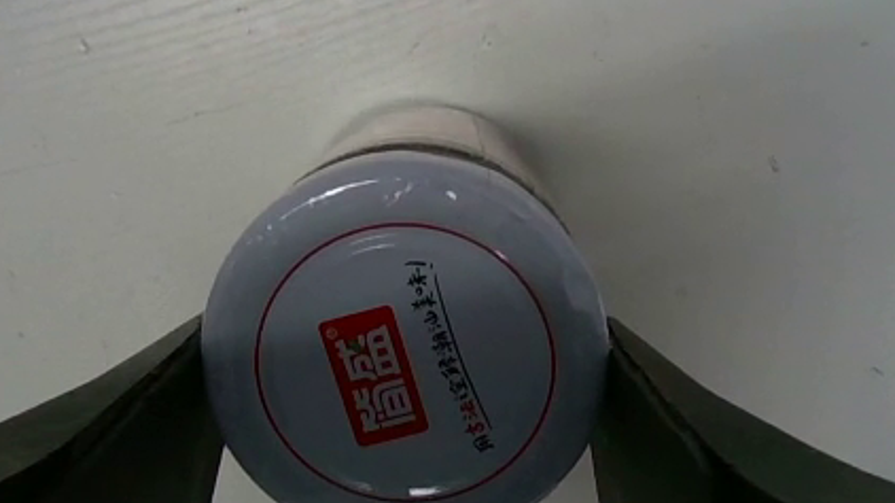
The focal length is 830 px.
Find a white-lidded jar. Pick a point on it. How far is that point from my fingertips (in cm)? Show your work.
Where the fingertips would meet: at (410, 334), depth: about 14.9 cm
White-lidded jar: at (404, 374), depth: about 11.9 cm
Ahead = object depth - fingertip depth = 11.9 - 14.9 = -3.0 cm
Right of the fingertips: about 0.0 cm
Down from the fingertips: about 0.2 cm
Total distance = sqrt(ahead^2 + right^2 + down^2) = sqrt((-3.0)^2 + 0.0^2 + 0.2^2) = 3.0 cm
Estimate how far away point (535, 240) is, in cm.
11.7
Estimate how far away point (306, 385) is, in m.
0.120
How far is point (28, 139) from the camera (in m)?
0.209
